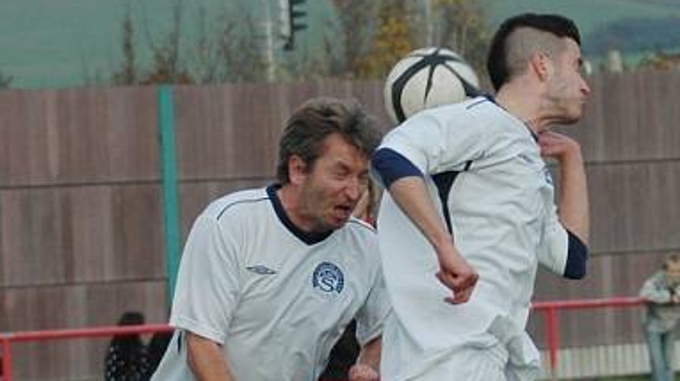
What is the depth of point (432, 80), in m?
8.87
